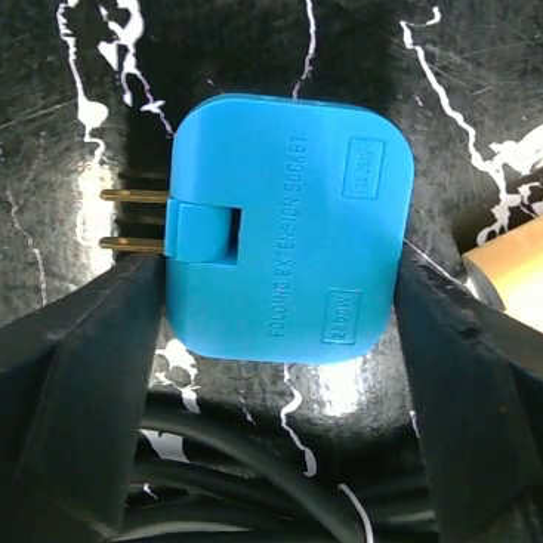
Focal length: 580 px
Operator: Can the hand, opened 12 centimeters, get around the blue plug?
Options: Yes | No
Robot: Yes
